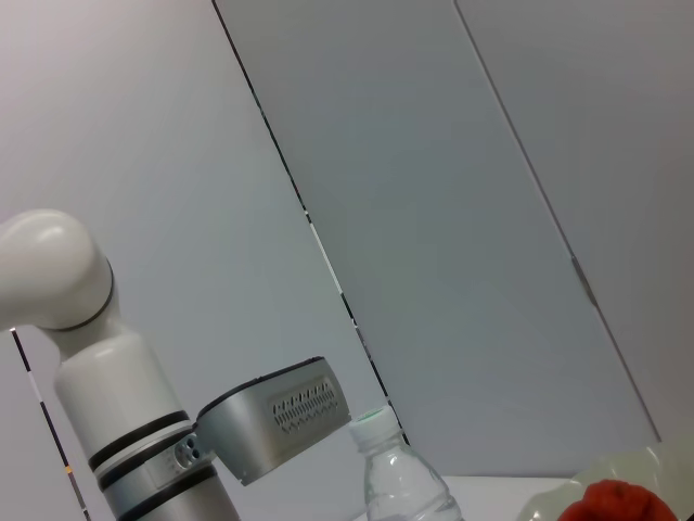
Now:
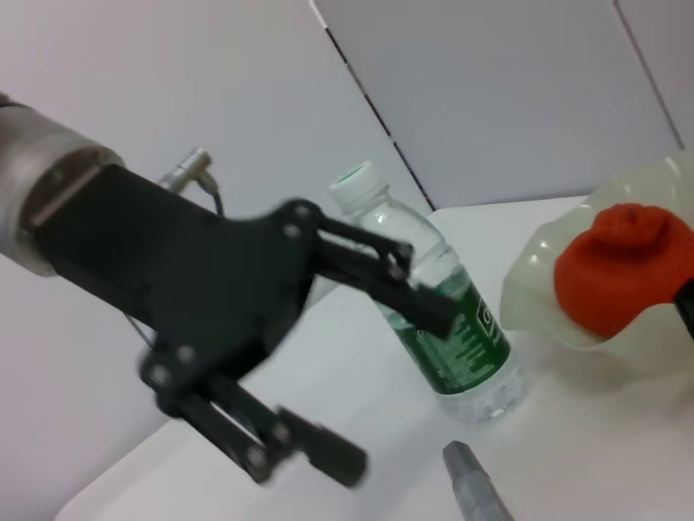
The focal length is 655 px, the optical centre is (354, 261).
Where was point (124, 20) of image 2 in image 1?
[172, 265]
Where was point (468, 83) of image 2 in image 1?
[467, 358]
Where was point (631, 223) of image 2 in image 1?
[618, 498]
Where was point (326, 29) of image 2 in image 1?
[343, 297]
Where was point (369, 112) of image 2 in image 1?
[371, 372]
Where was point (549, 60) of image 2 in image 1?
[540, 348]
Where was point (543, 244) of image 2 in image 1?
[536, 515]
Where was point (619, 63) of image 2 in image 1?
[602, 359]
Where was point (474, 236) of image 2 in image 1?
[464, 506]
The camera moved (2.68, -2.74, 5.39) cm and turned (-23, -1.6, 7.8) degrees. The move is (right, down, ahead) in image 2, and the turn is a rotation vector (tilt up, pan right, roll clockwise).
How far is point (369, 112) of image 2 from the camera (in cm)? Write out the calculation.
Match in image 1: (371, 372)
Lens distortion: small
Corrected for the turn = (371, 372) rotated by (23, 1.6, -7.8) degrees = (387, 101)
Parallax in x = 387 - 369 = 18 px
Pixels from centre = 387 - 354 = 33 px
Depth = (focal length * move right - pixels from centre * move ahead) / parallax = (655 * 2.68 - 33 * 5.39) / 18 = (1755.4 - 177.87) / 18 = 1577.53 / 18 = 87.6 cm
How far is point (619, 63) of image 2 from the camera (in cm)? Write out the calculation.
Match in image 1: (602, 359)
Lens distortion: small
Corrected for the turn = (602, 359) rotated by (23, 1.6, -7.8) degrees = (625, 54)
Parallax in y = 54 - 63 = -9 px, too small to triangulate
Depth ~ 53.1 cm
